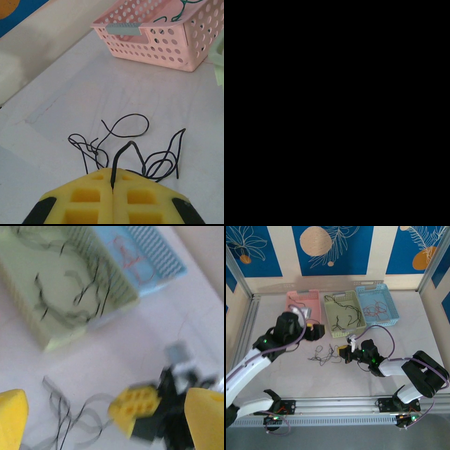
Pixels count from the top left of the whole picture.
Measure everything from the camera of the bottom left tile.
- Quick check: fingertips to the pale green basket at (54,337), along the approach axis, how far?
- Projected onto the approach axis, the distance from the fingertips to the pale green basket at (54,337) comes to 20.2 centimetres.
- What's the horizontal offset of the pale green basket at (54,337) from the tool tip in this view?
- With respect to the gripper tips, the lateral displacement of the pale green basket at (54,337) is 7.5 centimetres to the left.
